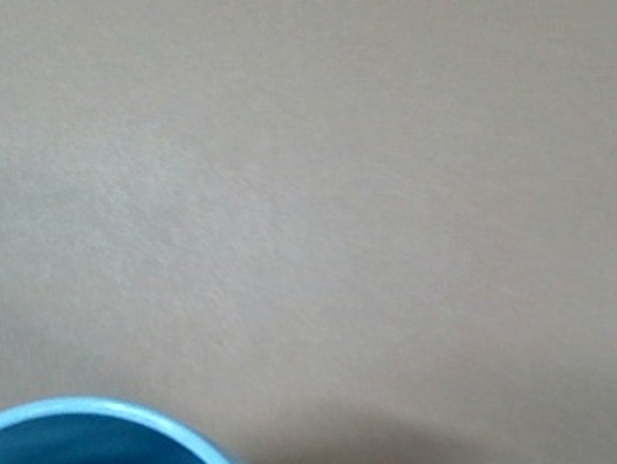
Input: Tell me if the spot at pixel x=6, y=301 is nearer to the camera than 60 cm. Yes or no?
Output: yes
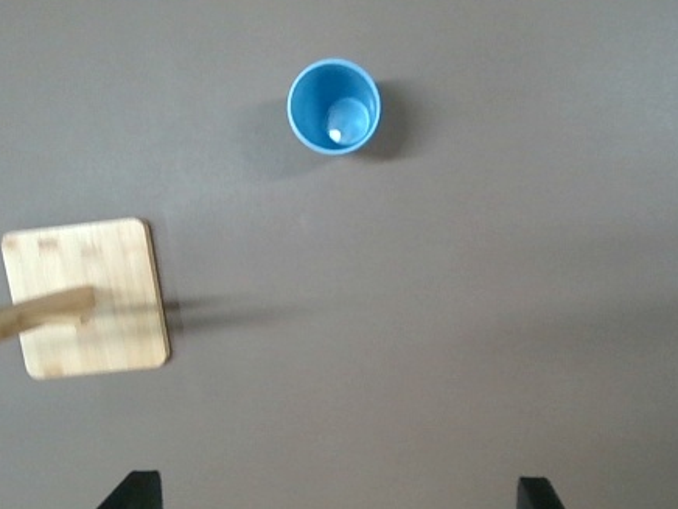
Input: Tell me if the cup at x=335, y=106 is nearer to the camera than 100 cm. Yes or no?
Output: yes
